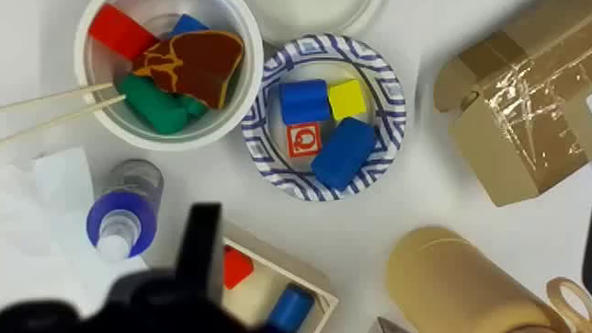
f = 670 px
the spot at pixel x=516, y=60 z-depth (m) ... 0.587
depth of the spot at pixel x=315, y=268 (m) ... 0.655
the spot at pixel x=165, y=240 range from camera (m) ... 0.627
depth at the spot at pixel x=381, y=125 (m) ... 0.612
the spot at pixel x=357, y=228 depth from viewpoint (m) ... 0.655
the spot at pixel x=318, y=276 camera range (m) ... 0.639
